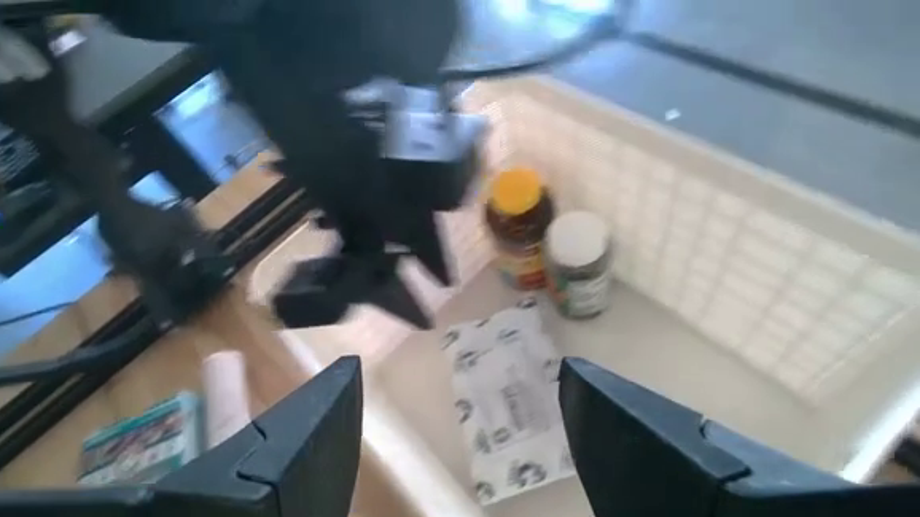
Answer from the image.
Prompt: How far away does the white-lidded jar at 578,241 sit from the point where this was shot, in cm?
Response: roughly 46.2 cm

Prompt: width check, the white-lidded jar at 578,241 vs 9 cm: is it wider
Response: no

